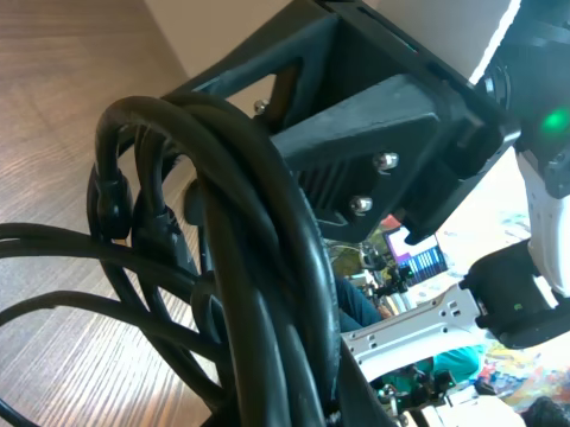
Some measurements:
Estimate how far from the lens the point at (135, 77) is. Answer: approx. 25.1 in
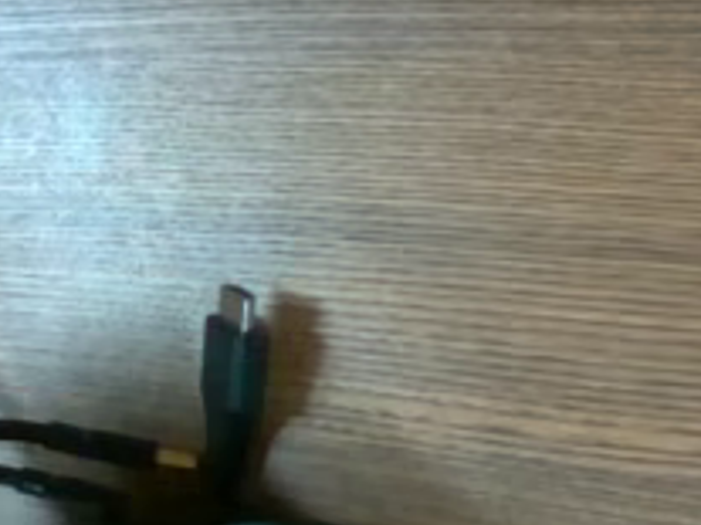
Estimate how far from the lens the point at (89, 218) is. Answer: approx. 12.6 in
